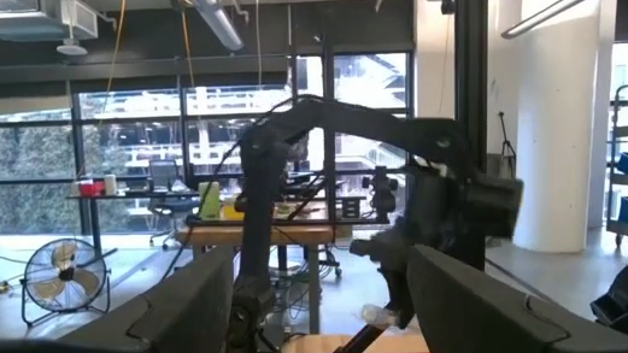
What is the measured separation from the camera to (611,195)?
404.9cm

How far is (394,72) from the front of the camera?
4532 millimetres

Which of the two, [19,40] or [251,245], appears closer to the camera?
[251,245]

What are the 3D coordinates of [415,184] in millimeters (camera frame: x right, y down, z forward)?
(130, 12, 512)

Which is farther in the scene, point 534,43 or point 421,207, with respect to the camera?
point 534,43

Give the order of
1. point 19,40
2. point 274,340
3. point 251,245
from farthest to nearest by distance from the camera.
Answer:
point 19,40
point 274,340
point 251,245

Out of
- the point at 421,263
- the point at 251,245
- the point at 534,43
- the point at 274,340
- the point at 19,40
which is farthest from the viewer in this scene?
the point at 19,40

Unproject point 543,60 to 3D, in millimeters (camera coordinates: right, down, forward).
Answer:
(2152, -1086, 3838)

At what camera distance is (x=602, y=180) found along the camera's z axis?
161.01 inches

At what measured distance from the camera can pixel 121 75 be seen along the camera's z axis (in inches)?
176.02

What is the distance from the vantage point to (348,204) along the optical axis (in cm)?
233.0

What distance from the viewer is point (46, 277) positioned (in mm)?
2964

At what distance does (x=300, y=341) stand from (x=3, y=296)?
3825 mm

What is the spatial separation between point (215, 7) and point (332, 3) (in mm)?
1751

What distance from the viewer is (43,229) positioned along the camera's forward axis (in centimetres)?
441.1

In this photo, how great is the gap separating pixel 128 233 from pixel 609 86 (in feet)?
17.529

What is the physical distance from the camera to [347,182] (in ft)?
8.130

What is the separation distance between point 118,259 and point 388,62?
3.755 meters

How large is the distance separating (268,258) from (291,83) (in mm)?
4016

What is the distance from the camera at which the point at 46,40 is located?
14.476ft

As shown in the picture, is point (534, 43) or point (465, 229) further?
point (534, 43)

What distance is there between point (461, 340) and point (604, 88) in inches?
195.94

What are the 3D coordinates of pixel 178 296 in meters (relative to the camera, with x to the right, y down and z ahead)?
(-0.025, 0.022, 0.069)
